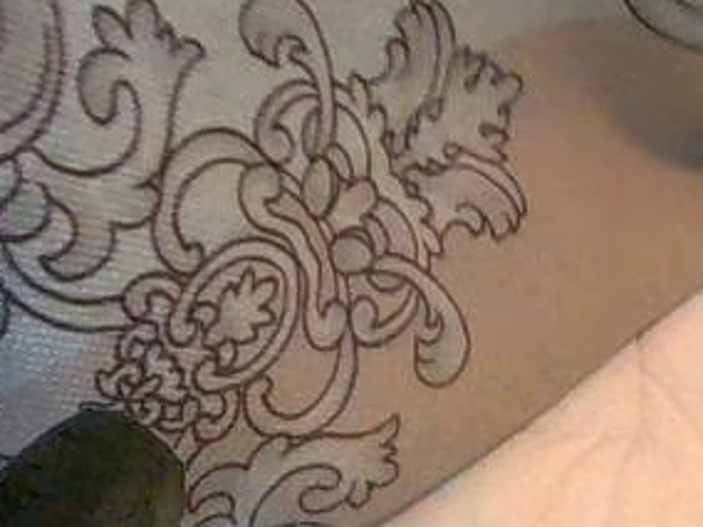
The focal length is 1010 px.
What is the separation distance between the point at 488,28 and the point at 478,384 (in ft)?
0.31

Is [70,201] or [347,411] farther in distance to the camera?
[347,411]

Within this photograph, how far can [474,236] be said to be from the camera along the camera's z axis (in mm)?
269

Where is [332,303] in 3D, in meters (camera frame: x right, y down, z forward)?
(-0.004, 0.010, 0.239)

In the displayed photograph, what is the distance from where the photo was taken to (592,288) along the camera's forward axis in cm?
30.8

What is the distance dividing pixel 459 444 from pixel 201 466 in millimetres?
83

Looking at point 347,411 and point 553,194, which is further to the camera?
point 553,194

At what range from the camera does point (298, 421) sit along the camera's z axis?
238mm

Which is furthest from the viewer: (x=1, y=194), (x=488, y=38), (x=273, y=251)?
(x=488, y=38)

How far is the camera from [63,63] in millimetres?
187

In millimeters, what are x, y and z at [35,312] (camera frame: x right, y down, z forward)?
(-59, 10, 193)

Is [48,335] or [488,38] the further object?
[488,38]

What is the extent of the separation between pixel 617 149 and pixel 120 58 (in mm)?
167

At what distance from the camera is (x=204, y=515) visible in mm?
229

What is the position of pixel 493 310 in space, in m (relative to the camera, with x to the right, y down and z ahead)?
(0.040, 0.013, 0.278)

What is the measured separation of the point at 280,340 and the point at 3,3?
8.9cm

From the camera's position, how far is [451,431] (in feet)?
0.90

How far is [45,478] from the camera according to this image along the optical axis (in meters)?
0.09

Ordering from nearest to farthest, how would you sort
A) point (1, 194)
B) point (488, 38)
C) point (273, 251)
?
1. point (1, 194)
2. point (273, 251)
3. point (488, 38)

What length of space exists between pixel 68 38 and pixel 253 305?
6.7cm

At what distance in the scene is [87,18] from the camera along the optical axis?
18.9 centimetres

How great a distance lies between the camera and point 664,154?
32.5 centimetres

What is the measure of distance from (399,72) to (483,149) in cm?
3.7
